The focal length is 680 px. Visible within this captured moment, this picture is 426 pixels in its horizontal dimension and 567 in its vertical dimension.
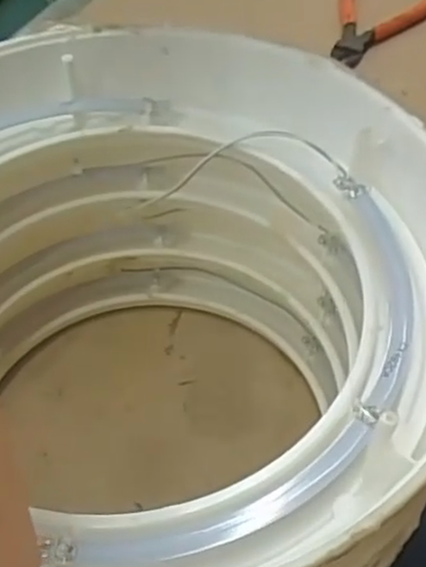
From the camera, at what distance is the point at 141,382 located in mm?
320

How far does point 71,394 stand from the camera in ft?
1.031

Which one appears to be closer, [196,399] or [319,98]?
[319,98]

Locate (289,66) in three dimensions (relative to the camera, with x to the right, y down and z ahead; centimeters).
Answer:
(2.7, -7.7, 26.3)

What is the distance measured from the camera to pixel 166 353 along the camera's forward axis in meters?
0.331

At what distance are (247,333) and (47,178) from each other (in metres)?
0.120

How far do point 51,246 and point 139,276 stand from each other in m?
0.050

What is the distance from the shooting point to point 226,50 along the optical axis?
273mm

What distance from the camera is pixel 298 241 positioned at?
27.3 cm

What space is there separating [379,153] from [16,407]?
191 mm

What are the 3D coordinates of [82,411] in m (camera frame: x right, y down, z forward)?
(-0.061, 0.060, 0.308)

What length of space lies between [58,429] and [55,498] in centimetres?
3.4

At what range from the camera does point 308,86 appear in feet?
0.858

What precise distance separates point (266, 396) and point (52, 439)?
102 mm

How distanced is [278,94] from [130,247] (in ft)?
0.313

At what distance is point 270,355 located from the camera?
13.02 inches

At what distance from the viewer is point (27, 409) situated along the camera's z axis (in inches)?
12.12

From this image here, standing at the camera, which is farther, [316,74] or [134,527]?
[316,74]

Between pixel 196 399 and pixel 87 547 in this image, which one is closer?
pixel 87 547

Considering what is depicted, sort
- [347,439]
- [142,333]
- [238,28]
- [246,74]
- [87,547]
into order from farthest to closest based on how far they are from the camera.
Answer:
[238,28] → [142,333] → [246,74] → [347,439] → [87,547]

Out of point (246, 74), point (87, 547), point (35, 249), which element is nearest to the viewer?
point (87, 547)

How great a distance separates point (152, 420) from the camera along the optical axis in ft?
1.001

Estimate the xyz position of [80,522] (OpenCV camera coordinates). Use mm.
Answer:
(-34, 62, 167)
